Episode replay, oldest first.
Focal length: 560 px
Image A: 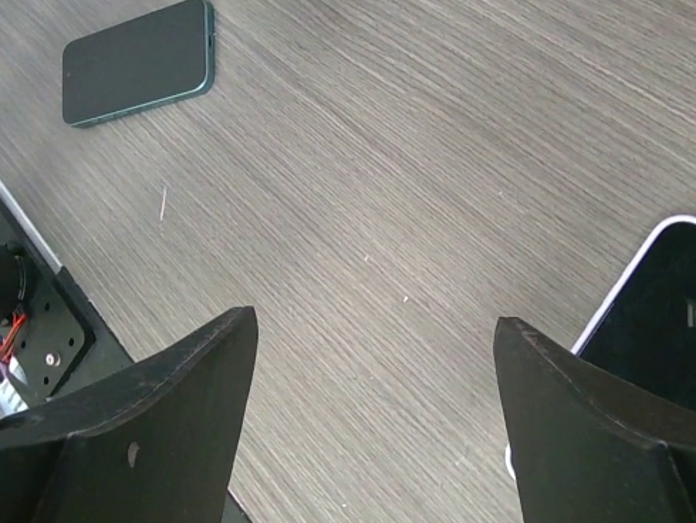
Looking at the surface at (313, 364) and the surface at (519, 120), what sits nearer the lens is the surface at (519, 120).
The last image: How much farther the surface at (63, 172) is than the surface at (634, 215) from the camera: 20 cm.
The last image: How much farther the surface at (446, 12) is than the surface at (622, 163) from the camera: 5 cm.
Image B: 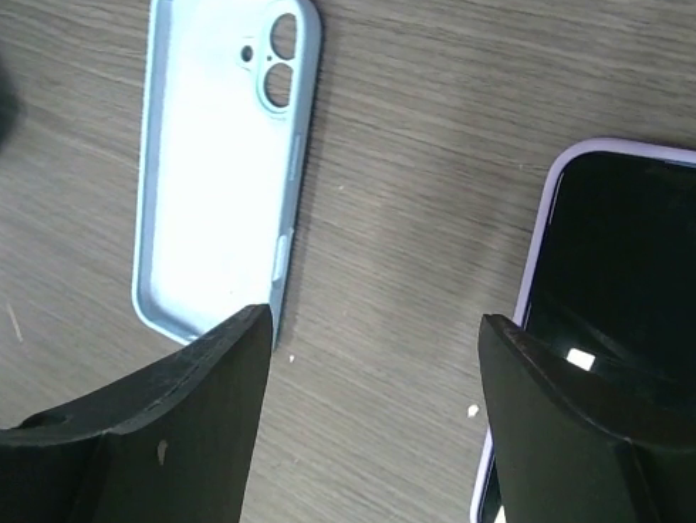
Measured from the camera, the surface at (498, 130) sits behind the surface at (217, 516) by 7 cm.
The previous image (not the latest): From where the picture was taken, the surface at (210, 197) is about 39 cm away.
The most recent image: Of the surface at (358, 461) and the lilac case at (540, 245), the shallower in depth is the lilac case at (540, 245).
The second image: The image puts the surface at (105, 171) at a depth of 27 cm.
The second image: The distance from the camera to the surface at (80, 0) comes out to 25 cm.
